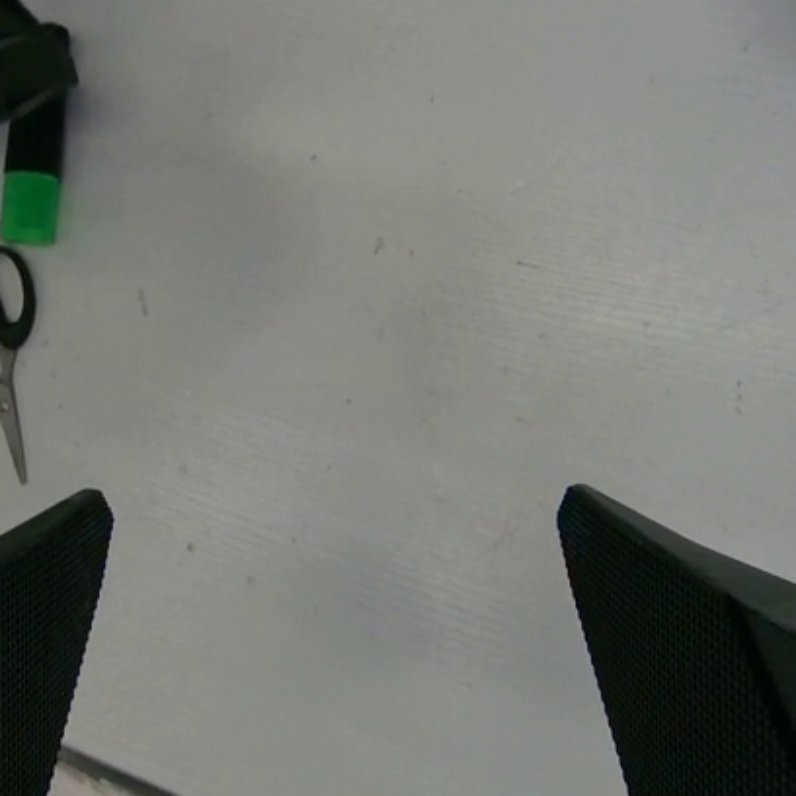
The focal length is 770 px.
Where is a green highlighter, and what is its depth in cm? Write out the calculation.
Pixel: (38, 135)
Edges: (4, 165), (61, 170)
Size in pixels = √((61 − 4)² + (170 − 165)²) = 57 px
True size ≈ 2.6 cm
Distance from the camera = focal length × true size / size in pixels = 770 × 2.6 / 57 = 35.1 cm
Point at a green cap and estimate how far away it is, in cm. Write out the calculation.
Pixel: (34, 194)
Edges: (27, 244), (33, 172)
Size in pixels = √((33 − 27)² + (244 − 172)²) = 72 px
True size ≈ 3.3 cm
Distance from the camera = focal length × true size / size in pixels = 770 × 3.3 / 72 = 35.3 cm
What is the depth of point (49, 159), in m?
0.36
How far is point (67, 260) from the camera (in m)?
0.37
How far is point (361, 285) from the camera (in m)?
0.33
